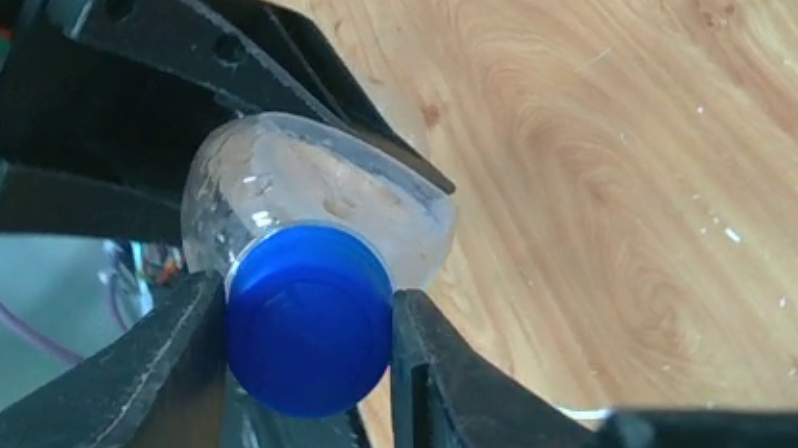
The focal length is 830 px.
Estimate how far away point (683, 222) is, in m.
0.393
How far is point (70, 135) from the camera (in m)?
0.218
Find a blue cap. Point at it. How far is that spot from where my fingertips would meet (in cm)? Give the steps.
Where the fingertips would meet: pixel (308, 297), depth ≈ 14.9 cm
Blue cap: pixel (312, 293), depth ≈ 13.3 cm
Forward = object depth − fingertip depth = 13.3 − 14.9 = -1.6 cm
Right of the fingertips ≈ 0.1 cm
Down from the fingertips ≈ -0.3 cm
Straight-line distance = √(forward² + right² + down²) = √((-1.6)² + 0.1² + (-0.3)²) = 1.6 cm
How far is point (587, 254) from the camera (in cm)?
41.6
